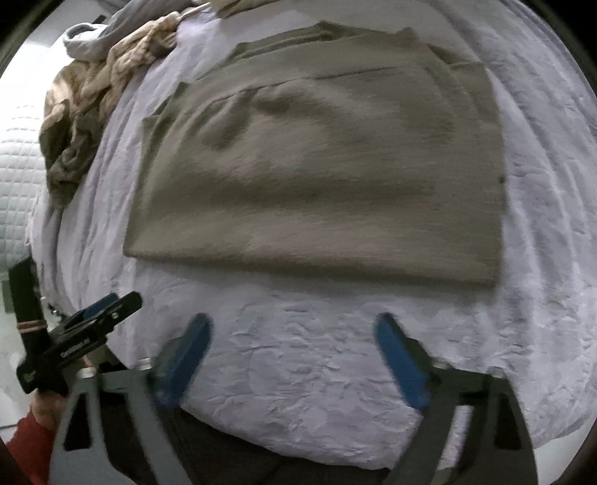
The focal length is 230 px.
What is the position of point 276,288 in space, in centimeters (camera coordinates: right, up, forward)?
(-1.5, -3.1, 20.2)

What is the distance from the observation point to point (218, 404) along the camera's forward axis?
0.708 ft

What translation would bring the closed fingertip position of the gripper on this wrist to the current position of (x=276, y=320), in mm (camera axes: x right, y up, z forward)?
(-16, -25, 72)

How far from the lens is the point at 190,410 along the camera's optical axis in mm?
237

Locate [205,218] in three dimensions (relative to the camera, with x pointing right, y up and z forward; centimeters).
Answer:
(-9.0, 3.6, 22.0)

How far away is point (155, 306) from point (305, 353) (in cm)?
20.0

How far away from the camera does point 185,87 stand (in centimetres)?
25.5

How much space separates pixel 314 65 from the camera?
183 mm

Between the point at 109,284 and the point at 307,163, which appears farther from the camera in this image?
the point at 109,284

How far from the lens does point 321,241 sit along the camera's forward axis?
178mm

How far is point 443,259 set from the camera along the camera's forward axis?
5.82 inches

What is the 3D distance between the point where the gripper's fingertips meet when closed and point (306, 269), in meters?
0.063

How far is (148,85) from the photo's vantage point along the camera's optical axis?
0.305m

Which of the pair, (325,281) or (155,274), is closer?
(325,281)

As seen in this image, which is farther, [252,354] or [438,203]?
[252,354]

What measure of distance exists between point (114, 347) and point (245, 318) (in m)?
0.318

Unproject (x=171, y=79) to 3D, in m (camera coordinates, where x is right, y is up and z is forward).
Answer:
(-0.218, 0.310, 0.277)

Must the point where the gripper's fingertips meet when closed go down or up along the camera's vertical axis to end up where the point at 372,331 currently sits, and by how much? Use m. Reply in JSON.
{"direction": "down", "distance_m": 0.028}

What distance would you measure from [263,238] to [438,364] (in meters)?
0.160

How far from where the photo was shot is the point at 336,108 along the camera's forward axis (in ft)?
0.573

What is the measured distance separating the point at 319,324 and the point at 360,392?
2.98 inches

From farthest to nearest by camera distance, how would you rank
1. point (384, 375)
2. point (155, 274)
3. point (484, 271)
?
point (155, 274) → point (384, 375) → point (484, 271)

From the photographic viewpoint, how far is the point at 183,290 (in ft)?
0.790

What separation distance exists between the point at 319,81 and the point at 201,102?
0.156 m

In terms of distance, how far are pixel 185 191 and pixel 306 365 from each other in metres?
0.218

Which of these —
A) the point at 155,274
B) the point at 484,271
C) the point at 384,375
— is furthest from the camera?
the point at 155,274

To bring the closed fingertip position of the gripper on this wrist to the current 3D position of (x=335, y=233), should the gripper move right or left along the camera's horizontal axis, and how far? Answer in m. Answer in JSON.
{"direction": "right", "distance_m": 0.032}
